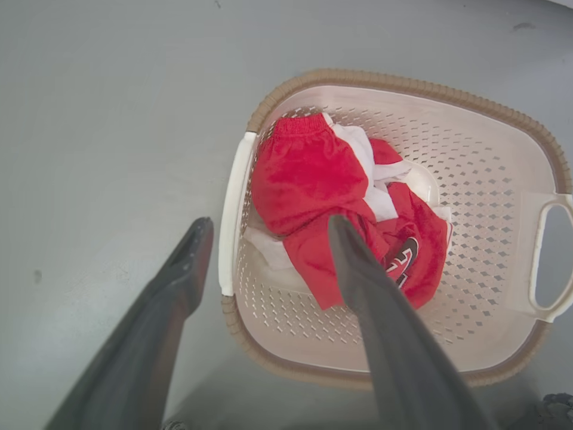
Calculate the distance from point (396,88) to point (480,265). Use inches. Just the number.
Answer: 9.7
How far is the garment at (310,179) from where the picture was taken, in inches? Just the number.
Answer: 11.6
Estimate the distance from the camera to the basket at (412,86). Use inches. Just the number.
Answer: 8.9
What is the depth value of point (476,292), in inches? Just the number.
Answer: 13.6
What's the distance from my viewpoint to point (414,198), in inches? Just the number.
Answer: 14.9
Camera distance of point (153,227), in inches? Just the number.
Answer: 14.5
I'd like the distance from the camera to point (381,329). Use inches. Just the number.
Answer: 2.7
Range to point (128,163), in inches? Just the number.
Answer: 14.5
